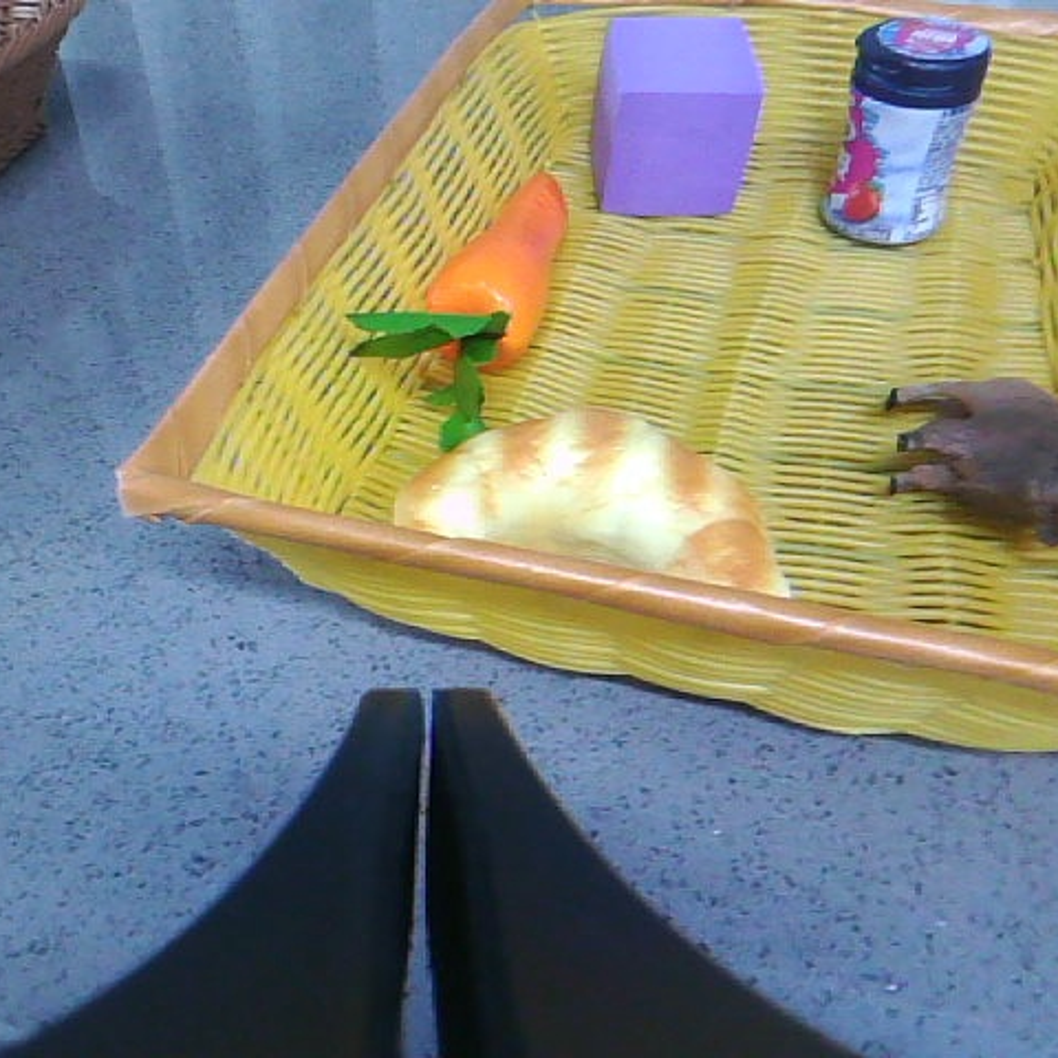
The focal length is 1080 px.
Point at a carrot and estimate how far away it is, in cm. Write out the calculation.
Location: (499, 274)
Edge pixels: (479, 235), (546, 299)
Size in the image = √((546 - 479)² + (299 - 235)²) = 93 px
Real size ≈ 3.5 cm
Distance from the camera = focal length × real size / size in the image = 1080 × 3.5 / 93 = 40.6 cm
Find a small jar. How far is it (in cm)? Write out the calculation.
Location: (920, 71)
Edge pixels: (849, 118), (959, 142)
Size in the image = √((959 - 849)² + (142 - 118)²) = 113 px
Real size ≈ 4.2 cm
Distance from the camera = focal length × real size / size in the image = 1080 × 4.2 / 113 = 40.1 cm
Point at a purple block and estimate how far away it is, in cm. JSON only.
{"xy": [679, 78], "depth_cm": 43.7}
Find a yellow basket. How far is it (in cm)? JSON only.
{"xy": [757, 331], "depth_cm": 41.9}
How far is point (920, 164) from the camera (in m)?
0.43
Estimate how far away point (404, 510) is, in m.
0.31
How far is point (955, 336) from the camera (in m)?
0.41
